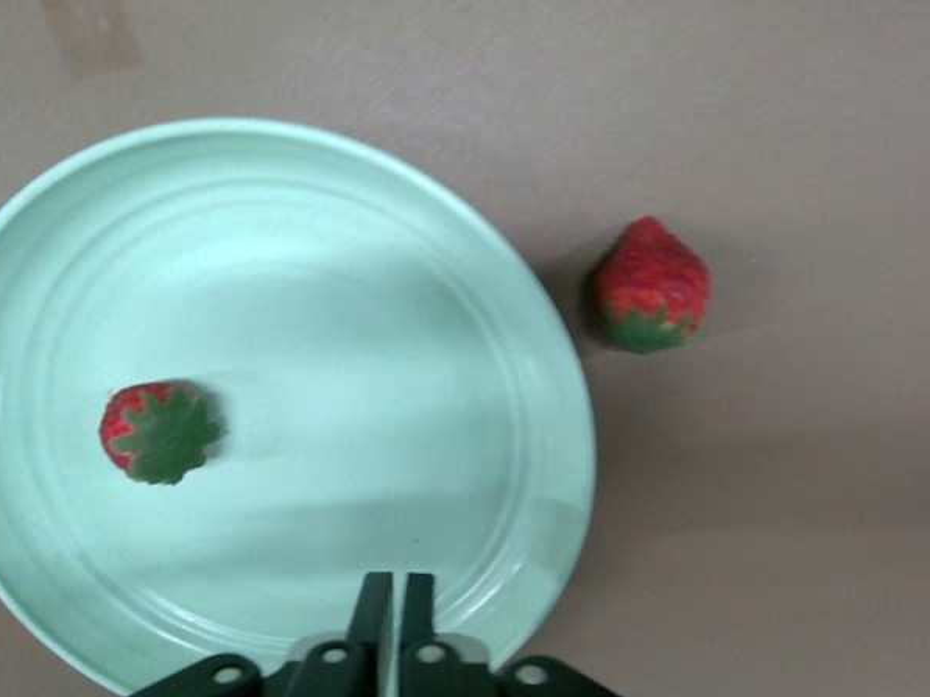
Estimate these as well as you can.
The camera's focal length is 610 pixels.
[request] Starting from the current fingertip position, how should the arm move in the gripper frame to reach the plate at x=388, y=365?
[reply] 0.5 cm left, 6.5 cm up, 3.2 cm forward
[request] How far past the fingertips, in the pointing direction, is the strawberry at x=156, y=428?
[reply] 2.1 cm
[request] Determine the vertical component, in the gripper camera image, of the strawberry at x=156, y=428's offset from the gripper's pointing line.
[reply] 4.6 cm up
